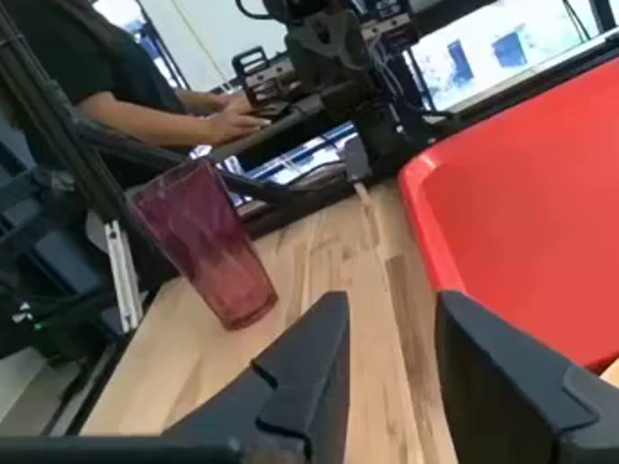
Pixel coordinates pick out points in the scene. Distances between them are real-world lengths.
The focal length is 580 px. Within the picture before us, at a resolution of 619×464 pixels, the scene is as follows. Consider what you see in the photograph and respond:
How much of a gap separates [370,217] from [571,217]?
25.4 centimetres

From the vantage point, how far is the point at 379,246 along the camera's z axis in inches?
23.27

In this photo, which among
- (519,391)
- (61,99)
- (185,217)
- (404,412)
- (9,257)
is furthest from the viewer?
(9,257)

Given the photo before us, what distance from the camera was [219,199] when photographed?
54.6cm

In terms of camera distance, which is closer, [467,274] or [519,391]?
[519,391]

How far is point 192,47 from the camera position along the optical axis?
3.386 m

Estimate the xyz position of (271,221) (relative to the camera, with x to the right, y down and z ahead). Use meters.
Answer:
(-0.050, -0.015, 0.794)

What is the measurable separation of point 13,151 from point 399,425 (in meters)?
3.269

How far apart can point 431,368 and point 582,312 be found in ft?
0.337

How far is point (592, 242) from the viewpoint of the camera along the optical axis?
1.359 feet

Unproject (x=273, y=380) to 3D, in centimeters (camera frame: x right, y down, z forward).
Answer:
(-0.4, 1.8, 7.0)

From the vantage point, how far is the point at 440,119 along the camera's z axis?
0.784m

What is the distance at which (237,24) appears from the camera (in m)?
3.313

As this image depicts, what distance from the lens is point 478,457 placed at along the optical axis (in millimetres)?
83

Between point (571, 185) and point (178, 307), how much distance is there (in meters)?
0.466

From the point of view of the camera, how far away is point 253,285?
576 millimetres

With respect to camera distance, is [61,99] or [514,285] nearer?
[514,285]

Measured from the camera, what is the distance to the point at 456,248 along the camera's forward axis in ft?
1.647

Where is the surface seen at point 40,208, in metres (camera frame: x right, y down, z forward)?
(-0.432, -0.038, 0.960)

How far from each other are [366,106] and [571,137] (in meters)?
0.248

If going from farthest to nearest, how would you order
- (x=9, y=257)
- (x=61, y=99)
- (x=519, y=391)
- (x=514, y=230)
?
(x=9, y=257) > (x=61, y=99) > (x=514, y=230) > (x=519, y=391)

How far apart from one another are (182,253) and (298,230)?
0.231m

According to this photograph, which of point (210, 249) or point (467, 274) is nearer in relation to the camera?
point (467, 274)
